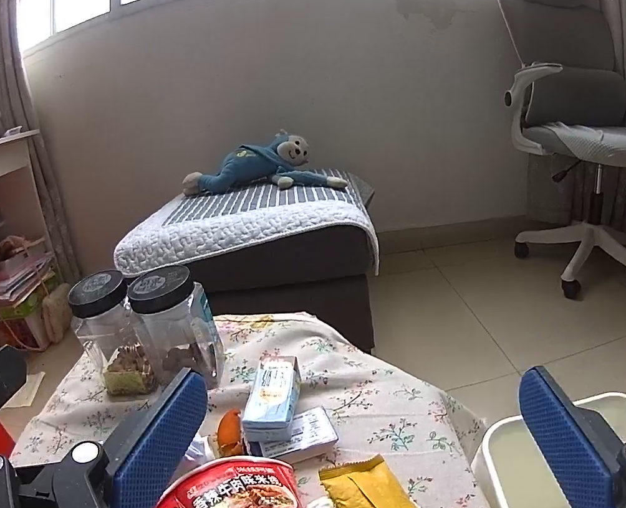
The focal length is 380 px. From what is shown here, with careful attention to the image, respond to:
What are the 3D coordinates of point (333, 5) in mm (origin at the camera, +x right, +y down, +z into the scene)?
(41, -859, 1129)

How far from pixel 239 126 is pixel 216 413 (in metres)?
1.05

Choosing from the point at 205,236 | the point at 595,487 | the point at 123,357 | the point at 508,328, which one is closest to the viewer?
the point at 595,487

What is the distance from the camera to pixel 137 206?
4.451ft

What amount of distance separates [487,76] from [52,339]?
189.2 centimetres

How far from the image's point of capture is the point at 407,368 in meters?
0.86

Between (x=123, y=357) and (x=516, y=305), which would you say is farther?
(x=516, y=305)

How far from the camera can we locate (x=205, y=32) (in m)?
1.14

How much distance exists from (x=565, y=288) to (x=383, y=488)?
3.232 ft

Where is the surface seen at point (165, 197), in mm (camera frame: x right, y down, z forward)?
(-553, -209, 1353)

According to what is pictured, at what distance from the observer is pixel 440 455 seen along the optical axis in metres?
0.35

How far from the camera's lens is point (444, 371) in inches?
32.49

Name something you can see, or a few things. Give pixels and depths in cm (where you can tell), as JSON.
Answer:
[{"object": "white bin", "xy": [495, 456]}, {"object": "red noodle cup", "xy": [234, 506], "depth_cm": 26.2}, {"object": "office chair", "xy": [583, 151], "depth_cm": 81.3}, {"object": "white flat box", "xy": [296, 434], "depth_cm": 38.9}, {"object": "light-blue milk carton", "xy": [271, 394], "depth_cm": 41.5}]

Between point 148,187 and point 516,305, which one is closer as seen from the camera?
point 516,305

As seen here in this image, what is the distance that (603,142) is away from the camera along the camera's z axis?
0.75m

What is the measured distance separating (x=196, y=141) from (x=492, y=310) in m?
1.12

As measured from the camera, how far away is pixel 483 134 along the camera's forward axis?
131.0 centimetres

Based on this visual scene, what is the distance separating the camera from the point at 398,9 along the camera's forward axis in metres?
1.14
